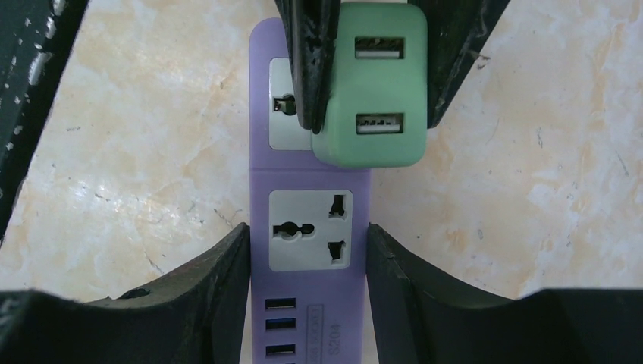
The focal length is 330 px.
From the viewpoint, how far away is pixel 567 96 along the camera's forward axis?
0.18 metres

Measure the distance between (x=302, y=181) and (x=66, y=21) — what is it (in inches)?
4.90

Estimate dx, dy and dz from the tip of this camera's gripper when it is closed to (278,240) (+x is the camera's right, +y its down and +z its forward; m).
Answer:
(-0.013, 0.001, -0.020)

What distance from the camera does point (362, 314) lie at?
13.9cm

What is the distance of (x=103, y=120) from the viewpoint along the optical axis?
14.7 centimetres

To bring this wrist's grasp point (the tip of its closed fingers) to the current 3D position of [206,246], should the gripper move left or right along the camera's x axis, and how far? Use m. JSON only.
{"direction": "left", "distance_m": 0.053}

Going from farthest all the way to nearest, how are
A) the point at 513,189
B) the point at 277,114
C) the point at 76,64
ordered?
the point at 513,189
the point at 76,64
the point at 277,114

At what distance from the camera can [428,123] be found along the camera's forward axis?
0.284 feet

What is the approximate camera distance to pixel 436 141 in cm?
17.1

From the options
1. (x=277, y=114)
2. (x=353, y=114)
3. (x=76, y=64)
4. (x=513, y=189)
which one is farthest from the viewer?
(x=513, y=189)

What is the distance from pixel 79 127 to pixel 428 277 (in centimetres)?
15.8

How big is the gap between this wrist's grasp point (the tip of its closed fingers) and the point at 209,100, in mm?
77

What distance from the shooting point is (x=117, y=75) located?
0.478ft

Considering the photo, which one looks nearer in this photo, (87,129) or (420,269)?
(420,269)

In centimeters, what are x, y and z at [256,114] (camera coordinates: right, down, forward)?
(-2.4, -2.6, 12.1)

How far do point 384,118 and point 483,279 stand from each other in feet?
0.48

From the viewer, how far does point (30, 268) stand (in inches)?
5.94

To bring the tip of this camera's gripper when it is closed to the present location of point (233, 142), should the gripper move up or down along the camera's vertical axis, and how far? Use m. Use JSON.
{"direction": "up", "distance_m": 0.041}

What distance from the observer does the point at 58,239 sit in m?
0.15

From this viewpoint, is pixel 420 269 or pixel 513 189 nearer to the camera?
pixel 420 269

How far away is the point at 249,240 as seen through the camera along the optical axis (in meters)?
0.13

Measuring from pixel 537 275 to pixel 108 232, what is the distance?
233mm

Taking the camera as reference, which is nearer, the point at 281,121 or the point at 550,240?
the point at 281,121

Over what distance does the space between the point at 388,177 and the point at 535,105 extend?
91 millimetres

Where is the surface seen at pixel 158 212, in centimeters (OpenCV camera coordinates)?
(-7.8, 1.4, 15.6)

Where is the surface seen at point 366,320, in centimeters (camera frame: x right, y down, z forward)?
(2.4, 7.3, 17.5)

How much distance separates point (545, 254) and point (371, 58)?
0.18 metres
